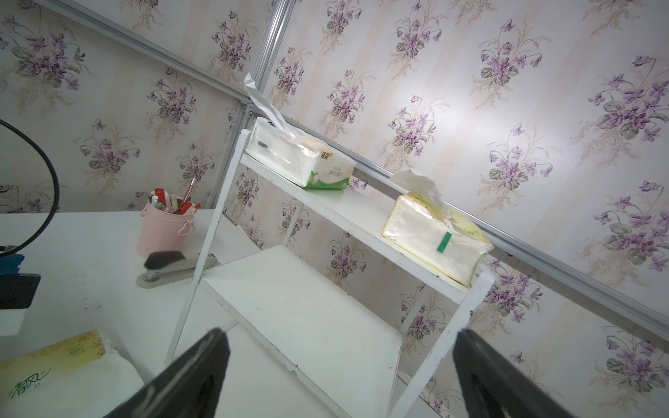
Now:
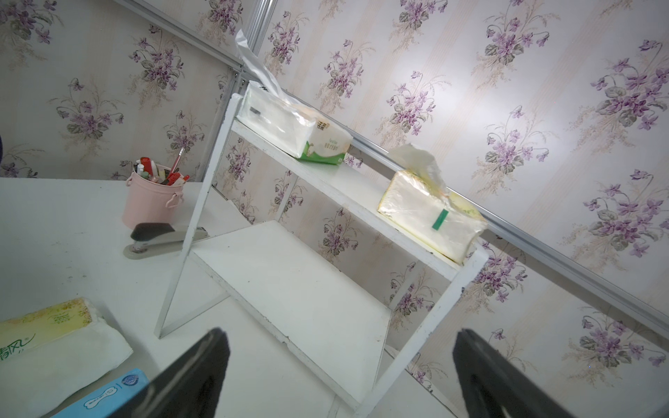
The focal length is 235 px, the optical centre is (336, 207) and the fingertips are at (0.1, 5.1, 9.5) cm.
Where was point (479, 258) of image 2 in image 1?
[485, 281]
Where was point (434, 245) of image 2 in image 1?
[440, 267]
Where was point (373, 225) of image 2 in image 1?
[377, 249]
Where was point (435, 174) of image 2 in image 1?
[436, 198]
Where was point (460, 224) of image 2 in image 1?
[464, 246]
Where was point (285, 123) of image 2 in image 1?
[291, 155]
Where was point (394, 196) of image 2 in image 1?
[398, 220]
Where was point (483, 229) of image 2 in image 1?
[488, 250]
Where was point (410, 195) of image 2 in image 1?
[413, 219]
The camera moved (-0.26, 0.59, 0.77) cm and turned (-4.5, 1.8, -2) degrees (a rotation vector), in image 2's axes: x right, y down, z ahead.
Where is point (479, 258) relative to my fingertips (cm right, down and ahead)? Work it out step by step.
Same point in image 1: (485, 281)
Lens distortion: small
Corrected for the turn = (485, 281) rotated by (4.5, -1.8, 2) degrees = (470, 265)
Disparity in x = 470 - 479 = -9 px, too small to triangulate
Depth by eye ≈ 19.4 cm
Right of the camera ≈ 11.8 cm
Down from the camera ≈ 3.9 cm
Offset = (right, down, depth) - fingertips = (11.8, 3.9, 19.4) - (0.1, 5.1, 9.5) = (11.7, -1.2, 9.9) cm
Between the fingers? no
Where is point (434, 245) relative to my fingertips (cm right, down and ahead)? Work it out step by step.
Same point in image 1: (440, 267)
Lens distortion: small
Corrected for the turn = (440, 267) rotated by (4.5, -1.8, 2) degrees = (428, 250)
Disparity in x = 428 - 434 = -6 px, too small to triangulate
Depth by eye ≈ 22.2 cm
Right of the camera ≈ 9.2 cm
Down from the camera ≈ 3.3 cm
Offset = (right, down, depth) - fingertips = (9.2, 3.3, 22.2) - (0.1, 5.1, 9.5) = (9.1, -1.8, 12.7) cm
Between the fingers? no
